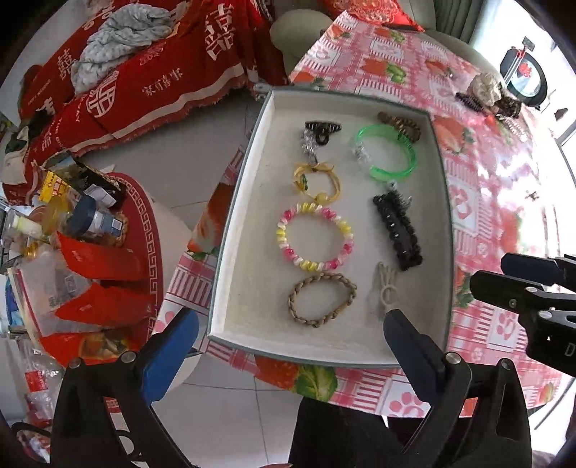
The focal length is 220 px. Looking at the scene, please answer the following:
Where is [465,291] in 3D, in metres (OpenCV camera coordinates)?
(0.197, 0.051, 0.189)

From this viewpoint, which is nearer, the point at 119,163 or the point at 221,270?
the point at 221,270

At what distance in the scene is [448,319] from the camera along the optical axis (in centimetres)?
15.6

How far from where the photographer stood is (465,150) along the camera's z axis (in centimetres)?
23.1

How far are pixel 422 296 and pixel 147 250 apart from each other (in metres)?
0.540

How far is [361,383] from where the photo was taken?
178mm

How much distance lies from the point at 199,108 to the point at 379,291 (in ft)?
4.107

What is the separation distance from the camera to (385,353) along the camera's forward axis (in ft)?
0.583

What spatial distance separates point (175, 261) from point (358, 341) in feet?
1.521

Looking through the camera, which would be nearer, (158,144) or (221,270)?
(221,270)

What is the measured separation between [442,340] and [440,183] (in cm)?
16.2

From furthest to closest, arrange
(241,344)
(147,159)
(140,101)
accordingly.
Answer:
1. (147,159)
2. (140,101)
3. (241,344)

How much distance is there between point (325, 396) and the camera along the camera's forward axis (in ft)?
0.573

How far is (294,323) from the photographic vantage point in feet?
0.639

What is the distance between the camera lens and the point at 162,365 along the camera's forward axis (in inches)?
2.79

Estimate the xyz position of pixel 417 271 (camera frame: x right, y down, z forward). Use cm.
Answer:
(12.7, 2.5, 19.6)

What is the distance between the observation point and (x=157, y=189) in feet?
2.925
